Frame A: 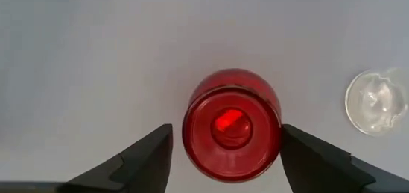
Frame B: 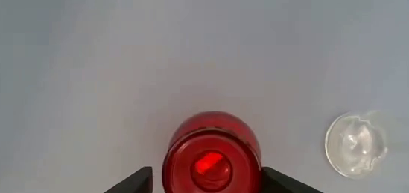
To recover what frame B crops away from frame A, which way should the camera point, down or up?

down

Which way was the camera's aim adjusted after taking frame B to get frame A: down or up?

down

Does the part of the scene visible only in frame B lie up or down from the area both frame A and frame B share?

up

